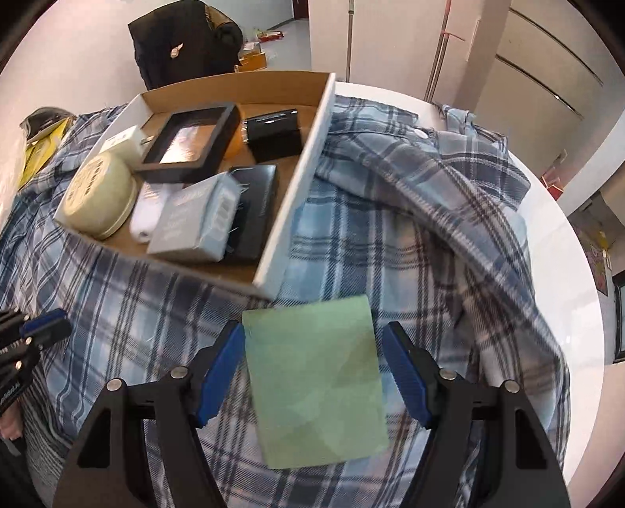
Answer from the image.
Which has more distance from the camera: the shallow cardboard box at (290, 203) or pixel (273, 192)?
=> Looks like pixel (273, 192).
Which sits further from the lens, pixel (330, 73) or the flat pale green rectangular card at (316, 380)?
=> Probably pixel (330, 73).
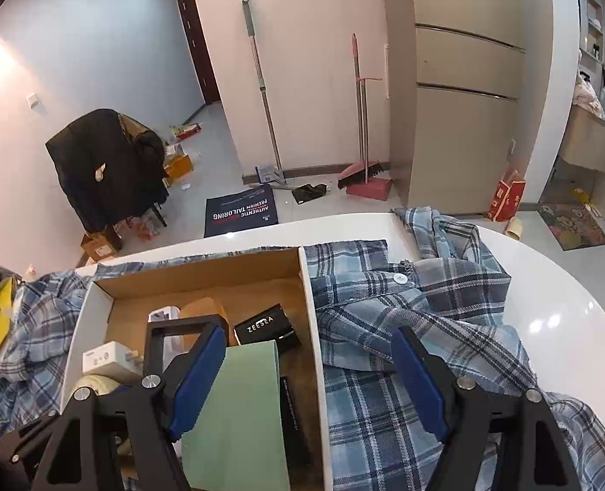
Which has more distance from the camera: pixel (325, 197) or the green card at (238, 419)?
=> Looks like pixel (325, 197).
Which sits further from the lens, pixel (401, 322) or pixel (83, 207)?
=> Probably pixel (83, 207).
